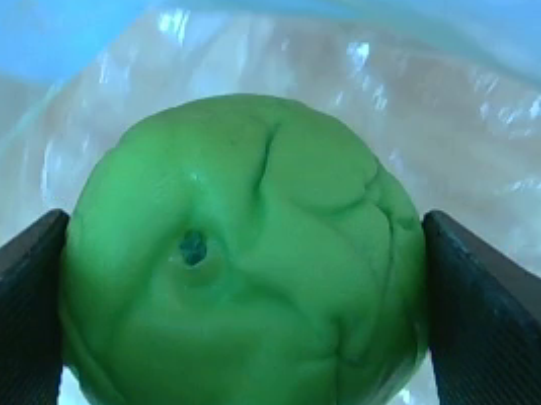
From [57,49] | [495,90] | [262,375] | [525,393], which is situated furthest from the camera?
[57,49]

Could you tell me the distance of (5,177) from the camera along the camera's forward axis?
25.6 centimetres

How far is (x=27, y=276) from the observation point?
0.11 m

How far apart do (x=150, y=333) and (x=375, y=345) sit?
0.109 feet

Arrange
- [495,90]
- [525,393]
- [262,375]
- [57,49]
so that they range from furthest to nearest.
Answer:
[57,49]
[495,90]
[262,375]
[525,393]

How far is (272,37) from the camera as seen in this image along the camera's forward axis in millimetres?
231

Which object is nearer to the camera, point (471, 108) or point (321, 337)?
point (321, 337)

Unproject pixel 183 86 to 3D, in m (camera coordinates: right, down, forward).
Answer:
(-0.027, -0.036, 0.238)

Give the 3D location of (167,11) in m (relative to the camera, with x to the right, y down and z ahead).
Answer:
(-0.031, -0.058, 0.234)

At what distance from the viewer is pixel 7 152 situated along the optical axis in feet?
0.83

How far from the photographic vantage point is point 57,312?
128 millimetres

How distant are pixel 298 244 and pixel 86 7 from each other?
6.03 inches

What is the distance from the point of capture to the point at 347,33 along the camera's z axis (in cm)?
22.6

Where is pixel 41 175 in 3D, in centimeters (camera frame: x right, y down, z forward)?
(-7.4, -0.9, 25.3)

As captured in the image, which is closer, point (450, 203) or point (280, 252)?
point (280, 252)

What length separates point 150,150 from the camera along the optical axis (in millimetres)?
124

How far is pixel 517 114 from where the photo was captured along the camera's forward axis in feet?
0.72

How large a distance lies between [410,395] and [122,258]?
5.71 inches

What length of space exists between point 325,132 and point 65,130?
13.9 centimetres

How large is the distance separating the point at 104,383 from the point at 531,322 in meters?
0.06

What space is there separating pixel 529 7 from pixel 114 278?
0.15 meters

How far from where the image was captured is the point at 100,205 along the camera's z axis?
12.3cm

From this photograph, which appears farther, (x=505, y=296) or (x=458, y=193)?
(x=458, y=193)
